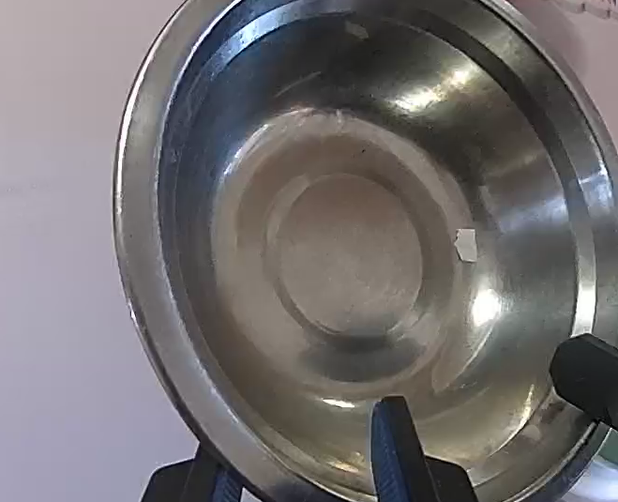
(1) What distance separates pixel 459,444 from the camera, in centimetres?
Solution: 15.2 centimetres
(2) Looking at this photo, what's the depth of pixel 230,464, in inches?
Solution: 3.8 inches
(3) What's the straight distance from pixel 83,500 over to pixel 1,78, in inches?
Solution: 7.4 inches
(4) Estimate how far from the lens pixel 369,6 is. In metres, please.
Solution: 0.151 metres
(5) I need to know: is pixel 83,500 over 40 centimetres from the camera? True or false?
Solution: false
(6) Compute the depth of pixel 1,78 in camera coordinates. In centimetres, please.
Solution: 23.2 centimetres
